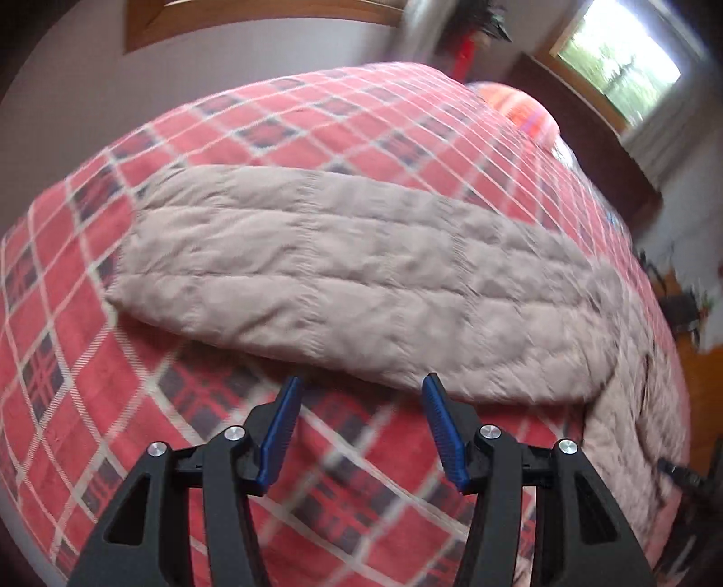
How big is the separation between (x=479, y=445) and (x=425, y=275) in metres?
0.119

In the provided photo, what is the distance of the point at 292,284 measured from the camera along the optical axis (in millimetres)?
136

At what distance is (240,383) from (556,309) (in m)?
0.249

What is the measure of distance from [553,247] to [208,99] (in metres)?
0.422

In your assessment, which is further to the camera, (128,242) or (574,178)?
(574,178)

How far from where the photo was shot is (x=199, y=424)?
115 mm

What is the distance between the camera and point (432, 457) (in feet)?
0.473

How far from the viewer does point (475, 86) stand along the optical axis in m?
0.974

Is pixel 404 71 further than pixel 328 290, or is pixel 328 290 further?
pixel 404 71

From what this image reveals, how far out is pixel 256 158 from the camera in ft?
0.647

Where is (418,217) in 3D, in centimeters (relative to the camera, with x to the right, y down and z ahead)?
(4.2, -6.6, 19.4)

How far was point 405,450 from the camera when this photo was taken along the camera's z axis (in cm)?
14.2

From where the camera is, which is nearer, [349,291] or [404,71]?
[349,291]

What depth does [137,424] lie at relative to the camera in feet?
0.335

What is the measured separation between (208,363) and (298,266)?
0.071 m

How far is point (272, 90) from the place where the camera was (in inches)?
9.97

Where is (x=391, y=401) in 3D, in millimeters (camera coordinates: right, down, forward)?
(17, 53, 151)
